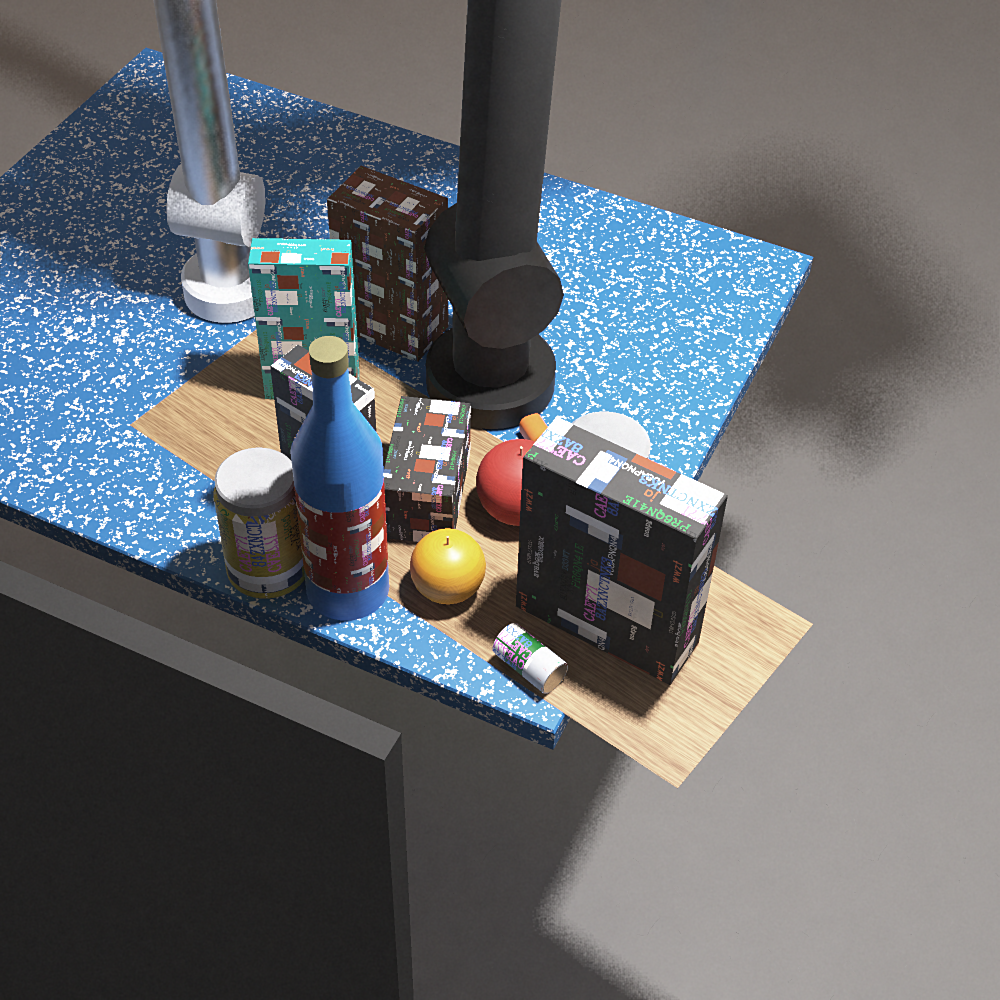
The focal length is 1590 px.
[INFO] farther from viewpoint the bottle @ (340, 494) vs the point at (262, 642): the point at (262, 642)
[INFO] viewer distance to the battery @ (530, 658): 1.38 m
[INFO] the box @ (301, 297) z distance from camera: 1.52 m
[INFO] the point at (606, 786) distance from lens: 2.21 m
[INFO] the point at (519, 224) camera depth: 1.44 m
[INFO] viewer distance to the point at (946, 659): 2.36 m
